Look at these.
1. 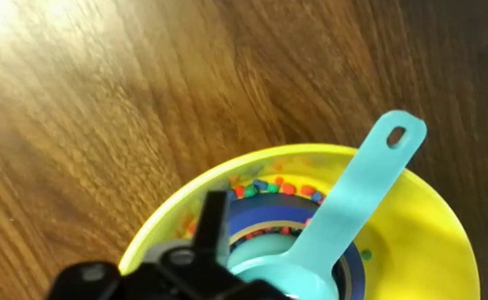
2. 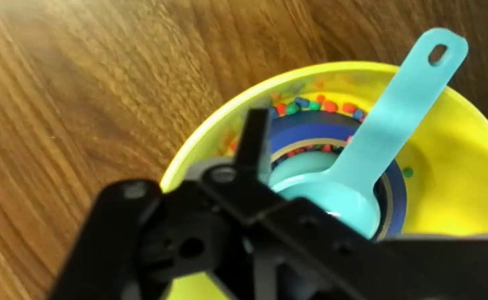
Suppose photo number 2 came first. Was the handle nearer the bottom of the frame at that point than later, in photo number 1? No
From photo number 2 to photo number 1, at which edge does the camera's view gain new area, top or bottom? Top
